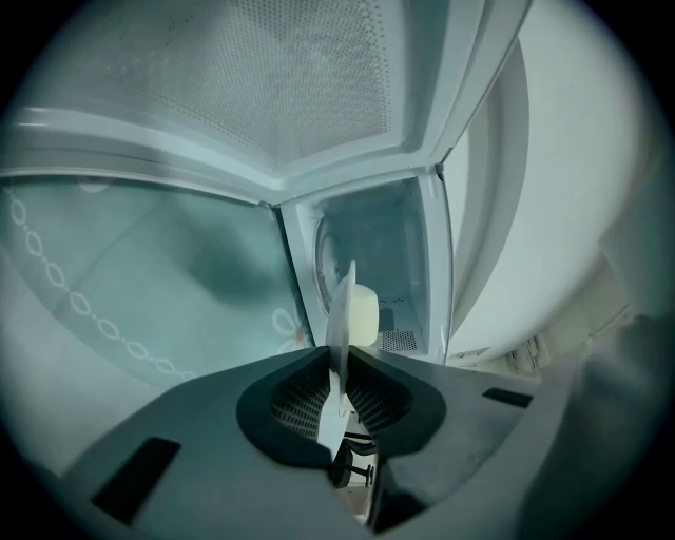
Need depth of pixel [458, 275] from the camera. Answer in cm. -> The depth is 85.1 cm.
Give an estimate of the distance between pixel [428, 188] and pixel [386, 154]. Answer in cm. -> I'd say 7.7 cm.
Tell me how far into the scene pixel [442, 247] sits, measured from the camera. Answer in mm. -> Depth: 186 mm.
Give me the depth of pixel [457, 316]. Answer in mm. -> Close to 1066 mm.
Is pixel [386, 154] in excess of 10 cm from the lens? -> Yes.
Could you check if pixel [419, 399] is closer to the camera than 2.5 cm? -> No.
